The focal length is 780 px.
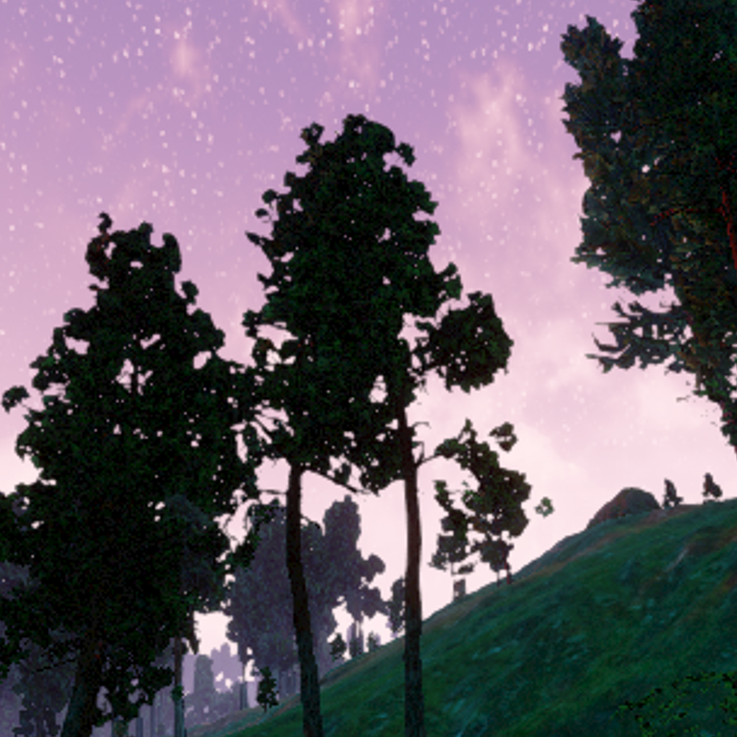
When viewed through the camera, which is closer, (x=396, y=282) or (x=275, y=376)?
(x=396, y=282)

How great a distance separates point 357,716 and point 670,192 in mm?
46845

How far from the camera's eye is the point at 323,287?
135 feet

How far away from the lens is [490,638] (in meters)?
52.6

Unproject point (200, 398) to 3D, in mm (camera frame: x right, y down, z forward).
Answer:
(-7864, 1250, 39213)

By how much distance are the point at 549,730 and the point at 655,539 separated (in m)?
23.8

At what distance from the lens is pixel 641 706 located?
3433 centimetres

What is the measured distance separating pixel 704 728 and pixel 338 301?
23.8 m

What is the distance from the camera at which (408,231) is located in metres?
37.5

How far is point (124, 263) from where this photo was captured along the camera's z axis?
4197 centimetres

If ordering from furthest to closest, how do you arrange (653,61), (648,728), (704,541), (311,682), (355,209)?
(653,61), (704,541), (355,209), (311,682), (648,728)

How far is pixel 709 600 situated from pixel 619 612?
22.9ft

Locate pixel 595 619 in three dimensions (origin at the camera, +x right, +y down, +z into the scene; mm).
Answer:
(14049, 15087, 47487)

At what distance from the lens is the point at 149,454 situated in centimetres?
3433

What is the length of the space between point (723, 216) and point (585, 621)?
3582 centimetres

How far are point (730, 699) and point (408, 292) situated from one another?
21.7 m

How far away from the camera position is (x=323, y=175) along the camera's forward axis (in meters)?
43.2

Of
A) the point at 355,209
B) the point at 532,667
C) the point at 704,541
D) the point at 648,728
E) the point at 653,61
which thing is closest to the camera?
the point at 648,728

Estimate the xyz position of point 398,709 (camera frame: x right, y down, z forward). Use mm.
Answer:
(2142, 19620, 47558)

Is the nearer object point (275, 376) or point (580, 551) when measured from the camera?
point (275, 376)

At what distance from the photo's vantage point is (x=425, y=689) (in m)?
49.3

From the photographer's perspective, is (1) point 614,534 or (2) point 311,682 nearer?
(2) point 311,682

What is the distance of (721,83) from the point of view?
56.9m
